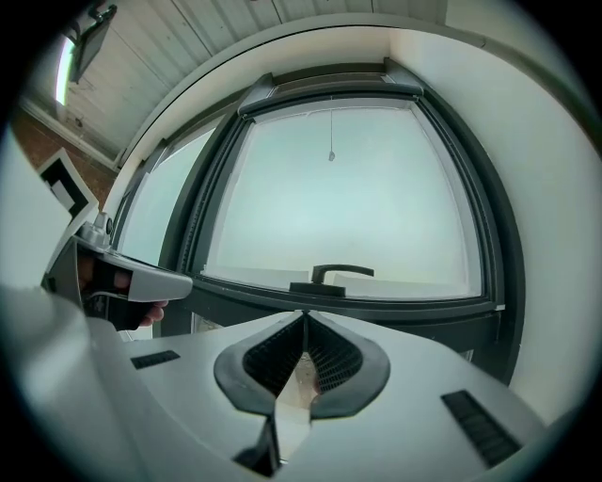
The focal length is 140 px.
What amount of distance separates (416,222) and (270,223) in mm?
393

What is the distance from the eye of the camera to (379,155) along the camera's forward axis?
0.382 metres

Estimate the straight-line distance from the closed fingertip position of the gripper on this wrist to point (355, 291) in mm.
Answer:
225

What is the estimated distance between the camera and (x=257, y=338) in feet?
0.220

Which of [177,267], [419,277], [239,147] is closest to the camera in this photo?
[419,277]

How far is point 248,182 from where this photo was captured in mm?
479

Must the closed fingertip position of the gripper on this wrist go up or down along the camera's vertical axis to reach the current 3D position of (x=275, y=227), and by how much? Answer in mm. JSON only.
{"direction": "up", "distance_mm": 90}

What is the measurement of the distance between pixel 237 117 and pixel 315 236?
71.4 centimetres

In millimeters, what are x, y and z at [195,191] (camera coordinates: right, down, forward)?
(-375, -169, 403)

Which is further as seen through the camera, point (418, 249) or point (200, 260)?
point (200, 260)

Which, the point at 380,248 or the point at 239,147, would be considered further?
the point at 239,147

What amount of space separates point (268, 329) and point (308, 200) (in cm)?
35.8

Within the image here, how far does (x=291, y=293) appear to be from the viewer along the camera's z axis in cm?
28.2

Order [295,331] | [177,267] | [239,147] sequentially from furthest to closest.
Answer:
[239,147] > [177,267] > [295,331]

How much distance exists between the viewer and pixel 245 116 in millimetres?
524

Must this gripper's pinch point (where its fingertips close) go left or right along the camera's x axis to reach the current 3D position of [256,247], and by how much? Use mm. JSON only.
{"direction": "left", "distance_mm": 130}

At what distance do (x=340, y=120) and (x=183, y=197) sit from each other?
667 millimetres

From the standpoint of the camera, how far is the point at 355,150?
410mm

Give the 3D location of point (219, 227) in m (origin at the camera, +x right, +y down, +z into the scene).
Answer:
(-0.294, -0.046, 0.450)

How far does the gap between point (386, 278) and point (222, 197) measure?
0.583 m

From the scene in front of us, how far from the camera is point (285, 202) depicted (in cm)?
41.1

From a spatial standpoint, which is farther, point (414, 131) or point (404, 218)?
point (414, 131)

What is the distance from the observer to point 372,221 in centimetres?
33.3

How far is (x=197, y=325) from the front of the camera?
38.3cm

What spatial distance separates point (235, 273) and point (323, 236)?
0.892 feet

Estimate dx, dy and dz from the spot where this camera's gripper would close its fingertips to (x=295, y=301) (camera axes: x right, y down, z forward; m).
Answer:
(-0.009, 0.063, 0.151)

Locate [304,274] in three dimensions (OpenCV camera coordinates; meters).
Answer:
(0.000, 0.081, 0.335)
